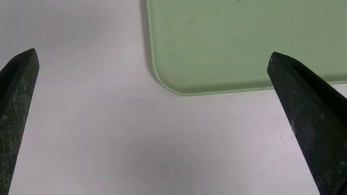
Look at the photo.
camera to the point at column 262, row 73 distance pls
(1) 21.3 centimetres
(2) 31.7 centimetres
(2)
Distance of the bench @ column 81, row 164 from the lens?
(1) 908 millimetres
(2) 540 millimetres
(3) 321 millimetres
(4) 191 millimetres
(3)
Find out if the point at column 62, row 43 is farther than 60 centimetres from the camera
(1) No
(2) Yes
(1)
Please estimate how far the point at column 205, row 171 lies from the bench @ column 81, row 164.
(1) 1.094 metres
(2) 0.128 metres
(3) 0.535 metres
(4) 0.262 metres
(2)
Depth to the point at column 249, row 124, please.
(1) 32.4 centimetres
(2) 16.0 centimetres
(1)
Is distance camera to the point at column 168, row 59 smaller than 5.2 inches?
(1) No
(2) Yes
(1)
